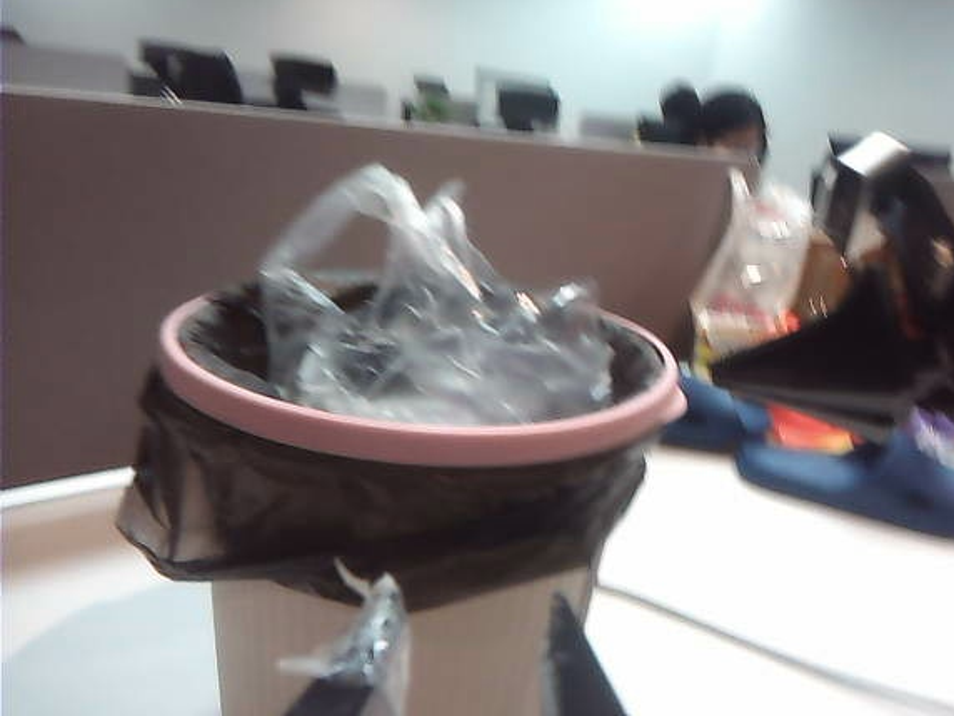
Input: How far should the end effector advance along its axis to be level with the black garbage bag at pixel (224, 503)?
Output: 17.1cm
Input: L/R offset to the black garbage bag at pixel (224, 503) from the tips?
Output: left by 12.5cm
